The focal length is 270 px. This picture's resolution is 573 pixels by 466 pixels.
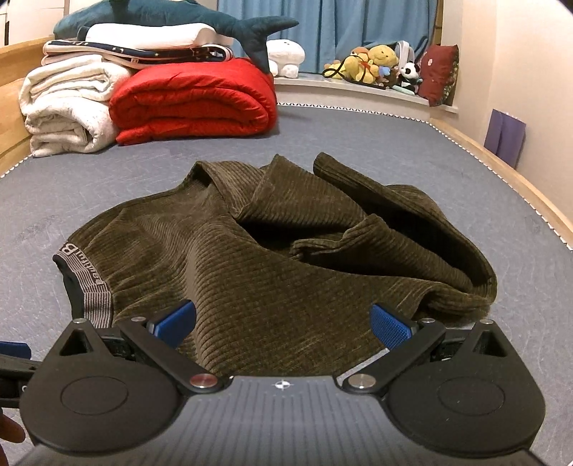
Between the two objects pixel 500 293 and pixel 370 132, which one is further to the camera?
pixel 370 132

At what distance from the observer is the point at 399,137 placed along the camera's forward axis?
969mm

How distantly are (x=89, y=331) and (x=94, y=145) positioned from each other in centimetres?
101.8

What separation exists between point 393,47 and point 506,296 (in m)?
1.843

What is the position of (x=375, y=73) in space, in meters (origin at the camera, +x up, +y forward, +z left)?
(0.984, 1.260, -0.518)

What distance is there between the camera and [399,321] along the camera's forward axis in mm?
101

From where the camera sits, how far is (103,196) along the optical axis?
21.00 inches

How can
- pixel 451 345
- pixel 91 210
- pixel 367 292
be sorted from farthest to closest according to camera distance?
pixel 91 210 → pixel 367 292 → pixel 451 345

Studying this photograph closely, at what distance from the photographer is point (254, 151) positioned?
744 mm

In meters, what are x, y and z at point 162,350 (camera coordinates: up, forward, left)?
(-0.032, 0.071, 0.037)

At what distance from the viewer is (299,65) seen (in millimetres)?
1226

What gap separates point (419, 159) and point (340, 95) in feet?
2.262

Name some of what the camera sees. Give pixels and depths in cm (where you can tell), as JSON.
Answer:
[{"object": "wooden bed rail", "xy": [501, 171], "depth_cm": 75.2}, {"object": "pants", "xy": [268, 272], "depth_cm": 30.2}, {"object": "plush shark", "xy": [186, 16]}, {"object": "folded red duvet", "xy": [193, 102], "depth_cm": 74.4}]

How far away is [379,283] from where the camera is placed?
1.035ft

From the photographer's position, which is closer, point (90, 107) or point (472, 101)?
point (90, 107)

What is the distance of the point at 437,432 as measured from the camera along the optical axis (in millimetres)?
37

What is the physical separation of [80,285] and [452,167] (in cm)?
102.4

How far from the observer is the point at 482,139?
3.999 ft
